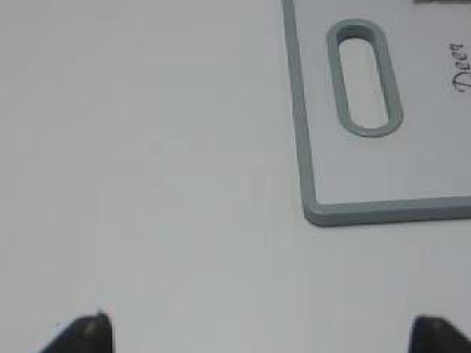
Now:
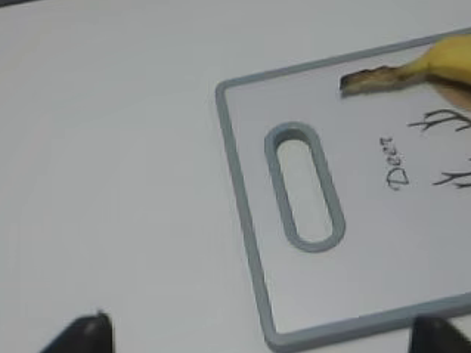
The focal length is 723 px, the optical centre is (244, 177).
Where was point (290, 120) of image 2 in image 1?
[357, 17]
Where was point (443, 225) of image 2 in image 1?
out of view
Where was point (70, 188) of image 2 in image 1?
[122, 54]
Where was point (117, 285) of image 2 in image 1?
[157, 145]
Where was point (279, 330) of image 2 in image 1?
[321, 201]
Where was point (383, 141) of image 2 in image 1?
[453, 46]
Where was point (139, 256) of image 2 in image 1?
[184, 122]
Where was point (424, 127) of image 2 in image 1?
out of view
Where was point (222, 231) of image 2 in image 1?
[272, 110]
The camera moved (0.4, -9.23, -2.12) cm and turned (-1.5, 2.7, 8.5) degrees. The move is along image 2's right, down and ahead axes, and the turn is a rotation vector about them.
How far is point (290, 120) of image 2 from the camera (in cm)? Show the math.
Match in image 1: (357, 17)
Lens distortion: small
Without the rotation = (357, 17) rotated by (1.5, -2.7, -8.5) degrees = (297, -14)
Disparity in y = -14 - 120 = -134 px
Pixels from centre = -14 - 177 = -191 px
Depth = (focal length * move down - pixels from centre * move ahead) / disparity = (723 * (-9.23) - (-191) * (-2.12)) / (-134) = (-6673.29 - 404.92) / (-134) = -7078.21 / (-134) = 52.8 cm
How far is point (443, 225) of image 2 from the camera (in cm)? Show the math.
Match in image 1: out of view, so can't triangulate
Depth by eye: about 46.2 cm
